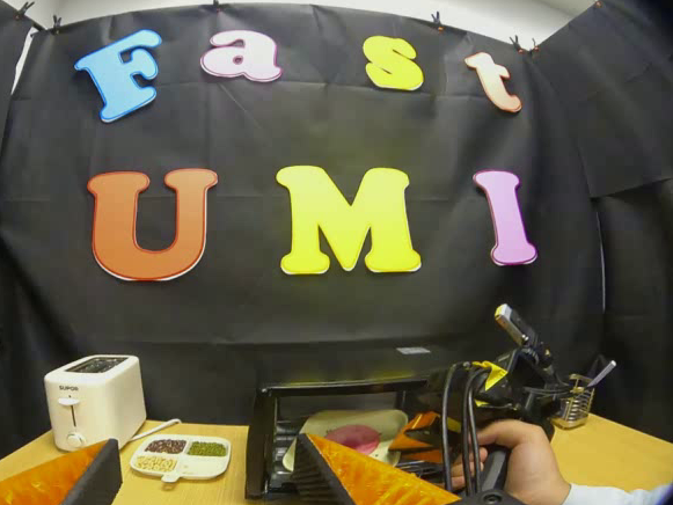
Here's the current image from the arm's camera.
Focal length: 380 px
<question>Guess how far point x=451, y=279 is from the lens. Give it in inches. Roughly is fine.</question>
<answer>35</answer>
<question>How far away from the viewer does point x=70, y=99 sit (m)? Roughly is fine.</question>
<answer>0.71</answer>
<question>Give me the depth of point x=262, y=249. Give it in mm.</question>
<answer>812</answer>
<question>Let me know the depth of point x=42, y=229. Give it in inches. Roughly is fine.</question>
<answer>25</answer>
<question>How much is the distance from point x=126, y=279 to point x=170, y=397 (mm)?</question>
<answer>317</answer>
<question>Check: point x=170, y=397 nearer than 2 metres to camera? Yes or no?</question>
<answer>yes</answer>
